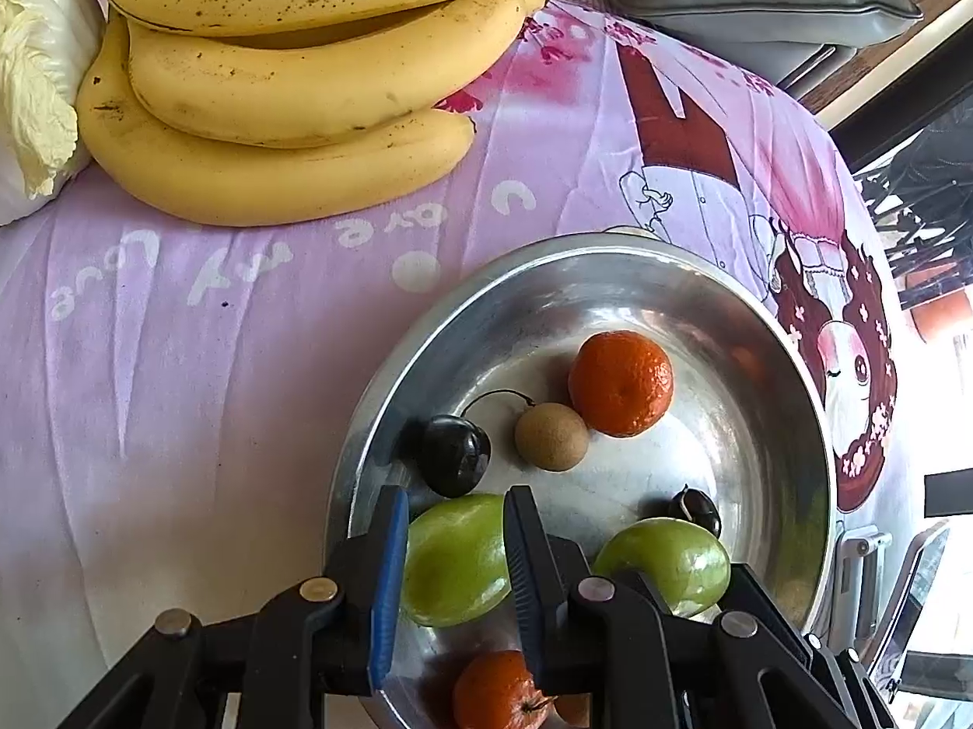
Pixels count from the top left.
Work out how far the cartoon-print cloth seen at x=92, y=407 is from the dark cherry seen at x=455, y=449. No need to be exact.
=> 14 centimetres.
how far away is the cartoon-print cloth from the camera in this shot
No need to be exact.
=> 15 centimetres.
closer to camera: the steel bowl or the green fruit seen at x=684, y=558?
=> The green fruit.
